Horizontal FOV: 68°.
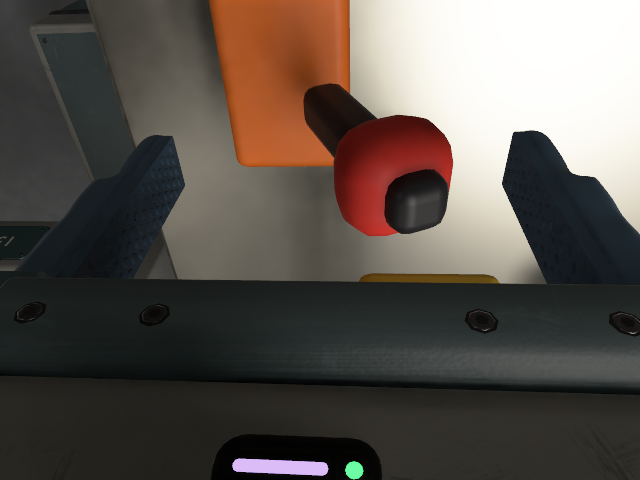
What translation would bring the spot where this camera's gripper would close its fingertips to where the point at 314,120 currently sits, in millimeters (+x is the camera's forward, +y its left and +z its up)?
(87, 9, 35)

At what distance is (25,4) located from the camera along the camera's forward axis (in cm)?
116.8

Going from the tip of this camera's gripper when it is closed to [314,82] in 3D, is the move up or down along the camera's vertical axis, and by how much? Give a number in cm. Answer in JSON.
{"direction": "up", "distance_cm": 6.9}

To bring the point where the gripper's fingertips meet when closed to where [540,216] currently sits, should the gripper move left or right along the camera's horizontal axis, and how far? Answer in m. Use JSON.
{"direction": "right", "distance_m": 0.053}

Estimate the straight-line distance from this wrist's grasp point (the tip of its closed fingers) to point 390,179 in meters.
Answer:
0.03

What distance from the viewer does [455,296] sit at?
7.5 centimetres

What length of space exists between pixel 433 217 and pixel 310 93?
11.0 cm

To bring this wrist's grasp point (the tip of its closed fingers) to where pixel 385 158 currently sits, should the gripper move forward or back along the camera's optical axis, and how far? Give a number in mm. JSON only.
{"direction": "forward", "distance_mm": 19}

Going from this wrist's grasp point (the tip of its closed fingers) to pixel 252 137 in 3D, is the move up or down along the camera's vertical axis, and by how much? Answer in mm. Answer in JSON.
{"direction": "up", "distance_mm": 41}

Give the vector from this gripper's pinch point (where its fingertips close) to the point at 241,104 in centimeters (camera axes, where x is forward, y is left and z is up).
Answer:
(14.1, 5.6, 5.9)

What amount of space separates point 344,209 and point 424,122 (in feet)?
0.16

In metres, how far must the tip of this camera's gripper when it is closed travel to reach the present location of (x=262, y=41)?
0.15

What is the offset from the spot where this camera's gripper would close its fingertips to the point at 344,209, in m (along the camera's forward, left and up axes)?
(0.039, -0.004, -0.014)

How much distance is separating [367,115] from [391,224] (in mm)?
65

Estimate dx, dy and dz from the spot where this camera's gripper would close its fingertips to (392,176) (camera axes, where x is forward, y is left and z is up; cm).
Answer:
(2.0, -2.1, -0.3)

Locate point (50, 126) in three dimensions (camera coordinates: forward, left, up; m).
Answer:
(1.376, 0.783, 0.330)

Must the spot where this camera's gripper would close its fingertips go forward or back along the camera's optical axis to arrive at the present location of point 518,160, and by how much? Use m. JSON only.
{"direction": "back", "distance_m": 0.018}

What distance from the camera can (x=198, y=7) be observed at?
352 millimetres

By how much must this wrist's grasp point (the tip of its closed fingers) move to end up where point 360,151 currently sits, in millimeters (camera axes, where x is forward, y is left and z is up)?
(22, -9, 7)

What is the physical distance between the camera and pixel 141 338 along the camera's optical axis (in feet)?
0.23
